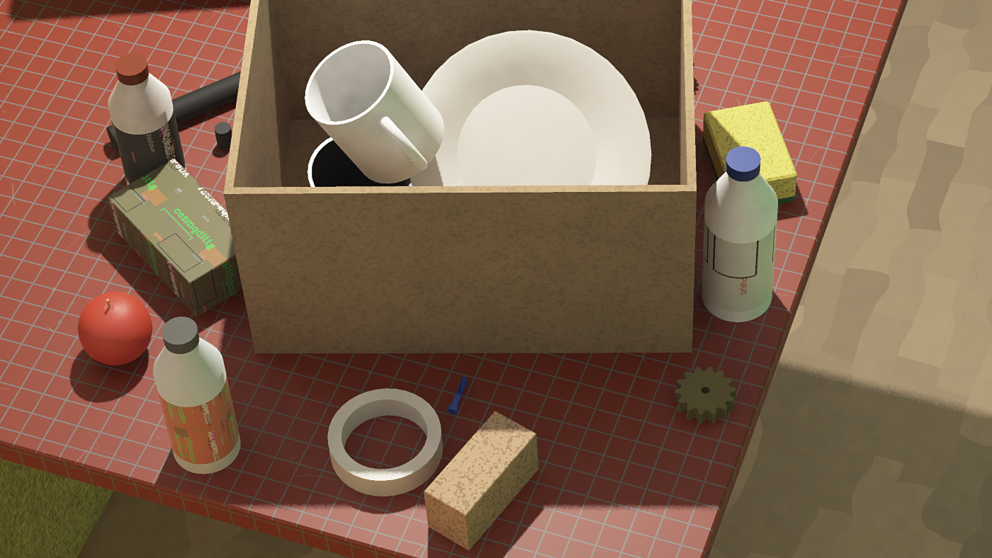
> The cap at (x=223, y=135) is further than the bottle at (x=195, y=399) by how much? Use a full sentence.
Taking the bottle at (x=195, y=399) as the reference, the cap at (x=223, y=135) is farther away by 0.32 m.
> How far from the camera would you say the bolt at (x=458, y=396) is? Use a full sentence.
Relative to the camera, the bolt at (x=458, y=396) sits at a depth of 2.16 m.
> Tell me how far into the scene the mug at (x=387, y=124) sits, measured from the camera. Tell me briefly.
The mug at (x=387, y=124) sits 2.05 m from the camera.
